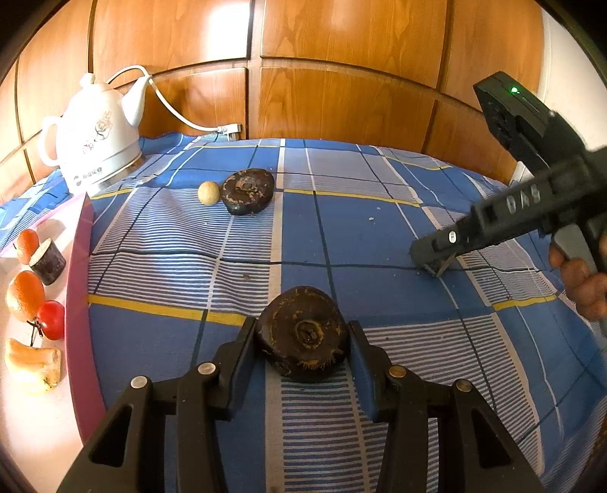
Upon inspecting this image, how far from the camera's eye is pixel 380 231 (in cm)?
20.1

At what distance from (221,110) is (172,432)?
1.553 ft

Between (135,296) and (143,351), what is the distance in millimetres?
41

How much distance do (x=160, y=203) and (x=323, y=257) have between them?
0.559ft

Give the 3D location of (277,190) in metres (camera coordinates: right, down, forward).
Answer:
(-0.025, -0.077, 0.235)

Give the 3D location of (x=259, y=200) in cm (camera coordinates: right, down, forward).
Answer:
(-3.5, -5.3, 18.6)

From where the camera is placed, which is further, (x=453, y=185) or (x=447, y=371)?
(x=453, y=185)

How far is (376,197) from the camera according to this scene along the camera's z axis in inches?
9.74

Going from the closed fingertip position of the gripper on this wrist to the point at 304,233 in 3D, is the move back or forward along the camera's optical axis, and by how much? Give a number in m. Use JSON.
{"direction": "forward", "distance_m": 0.057}

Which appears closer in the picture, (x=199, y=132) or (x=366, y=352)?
(x=366, y=352)

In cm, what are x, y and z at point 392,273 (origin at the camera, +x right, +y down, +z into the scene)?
(6.6, 0.7, 16.3)

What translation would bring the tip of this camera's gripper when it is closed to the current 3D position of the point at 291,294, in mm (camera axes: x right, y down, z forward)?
(-5, -21, -22)

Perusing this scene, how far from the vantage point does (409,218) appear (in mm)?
226

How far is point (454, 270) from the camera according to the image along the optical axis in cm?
17.4

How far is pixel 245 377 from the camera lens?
79mm

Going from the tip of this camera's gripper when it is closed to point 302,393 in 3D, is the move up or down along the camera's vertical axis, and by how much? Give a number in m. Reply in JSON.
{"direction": "down", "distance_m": 0.026}

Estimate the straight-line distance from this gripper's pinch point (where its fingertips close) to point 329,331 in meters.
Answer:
0.033

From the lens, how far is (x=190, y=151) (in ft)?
1.038

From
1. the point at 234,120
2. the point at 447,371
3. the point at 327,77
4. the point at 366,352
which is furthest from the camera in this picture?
the point at 234,120

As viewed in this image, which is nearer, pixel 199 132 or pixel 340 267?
pixel 340 267

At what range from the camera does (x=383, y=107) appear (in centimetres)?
36.7

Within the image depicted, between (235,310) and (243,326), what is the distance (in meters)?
0.029

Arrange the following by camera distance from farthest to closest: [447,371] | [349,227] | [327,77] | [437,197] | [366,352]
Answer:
[327,77] → [437,197] → [349,227] → [447,371] → [366,352]

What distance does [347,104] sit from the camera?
0.364 m

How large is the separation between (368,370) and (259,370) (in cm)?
5.5

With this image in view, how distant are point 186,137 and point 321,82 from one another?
28.3 cm

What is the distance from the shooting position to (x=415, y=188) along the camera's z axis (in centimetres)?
28.4
